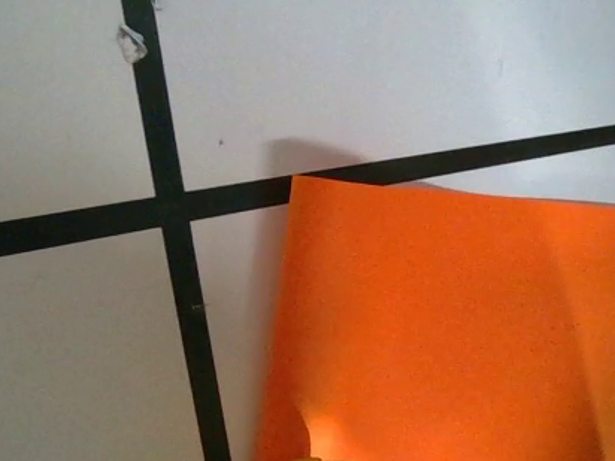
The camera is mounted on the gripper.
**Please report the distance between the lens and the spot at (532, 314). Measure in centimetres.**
11.4 cm

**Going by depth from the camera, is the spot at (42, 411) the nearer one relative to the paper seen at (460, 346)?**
yes

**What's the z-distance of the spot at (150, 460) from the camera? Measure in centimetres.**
7.9 cm

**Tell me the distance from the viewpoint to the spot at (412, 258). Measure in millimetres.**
98 mm

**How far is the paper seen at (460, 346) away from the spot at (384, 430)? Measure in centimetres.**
2.1 cm

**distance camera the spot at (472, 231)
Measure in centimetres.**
10.5 cm

